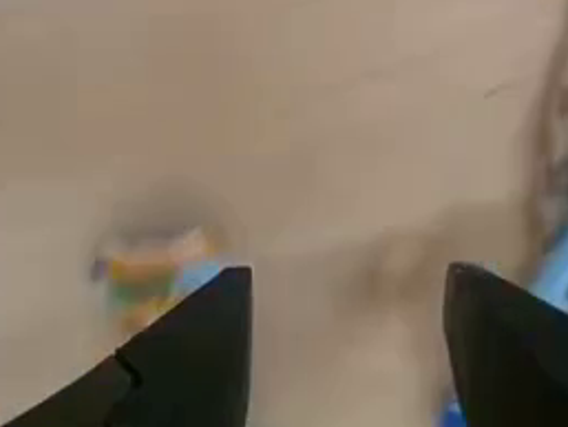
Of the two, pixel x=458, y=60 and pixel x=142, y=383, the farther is pixel x=458, y=60.
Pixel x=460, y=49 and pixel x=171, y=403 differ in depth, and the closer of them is pixel x=171, y=403.
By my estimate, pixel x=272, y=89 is 21 centimetres from the camera.
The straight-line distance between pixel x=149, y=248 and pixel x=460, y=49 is 11 centimetres.
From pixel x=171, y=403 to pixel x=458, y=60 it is 17 centimetres.
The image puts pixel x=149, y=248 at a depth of 22 centimetres.
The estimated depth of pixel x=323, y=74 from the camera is 21 centimetres.
